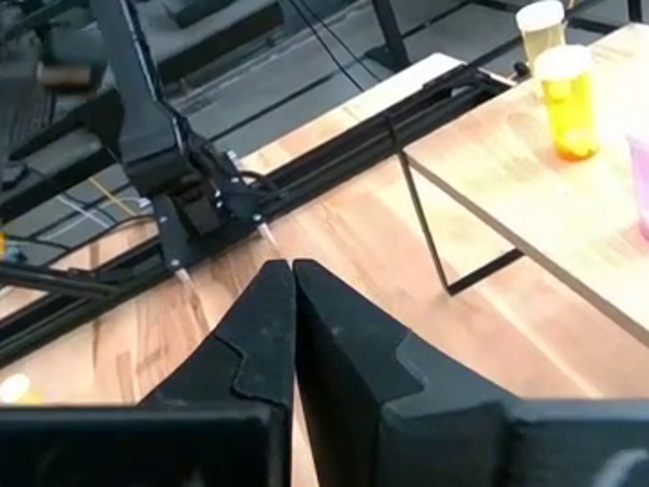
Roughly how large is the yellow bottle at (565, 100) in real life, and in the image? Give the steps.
Actual span ≈ 6.4 cm
Edges: (561, 45), (570, 159)
Span in the image = sqrt((570 - 561)^2 + (159 - 45)^2) = 114 px
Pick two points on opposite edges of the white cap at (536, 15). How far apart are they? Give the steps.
Actual span ≈ 2.9 cm
Edges: (516, 23), (562, 7)
Span in the image = sqrt((562 - 516)^2 + (23 - 7)^2) = 49 px
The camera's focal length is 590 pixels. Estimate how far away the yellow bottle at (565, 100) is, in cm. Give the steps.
Depth = focal length * actual span / span in the image = 590 * 6.4 / 114 = 33.1 cm
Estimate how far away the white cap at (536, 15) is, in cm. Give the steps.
Depth = focal length * actual span / span in the image = 590 * 2.9 / 49 = 34.9 cm
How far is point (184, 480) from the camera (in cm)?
3.6
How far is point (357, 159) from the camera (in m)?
0.699
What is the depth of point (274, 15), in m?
0.992
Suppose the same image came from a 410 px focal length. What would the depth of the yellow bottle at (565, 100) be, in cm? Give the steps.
Depth = focal length * actual span / span in the image = 410 * 6.4 / 114 = 23.0 cm
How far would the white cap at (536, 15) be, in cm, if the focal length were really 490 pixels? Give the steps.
Depth = focal length * actual span / span in the image = 490 * 2.9 / 49 = 29.0 cm
